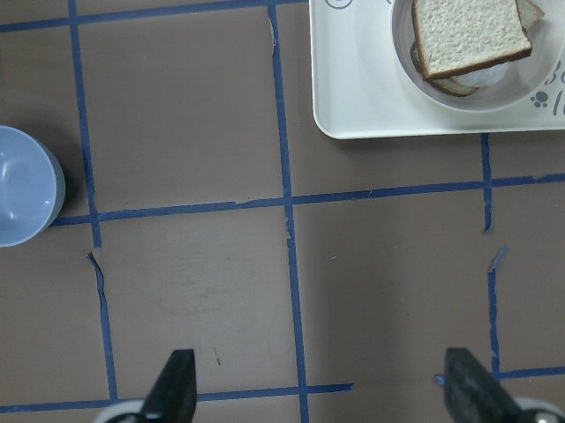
Getting the TCP in line with the bread seen at x=463, y=35 takes 17.4 centimetres to the right and 21.3 centimetres up.
The bread seen at x=463, y=35 is at a depth of 43.2 centimetres.
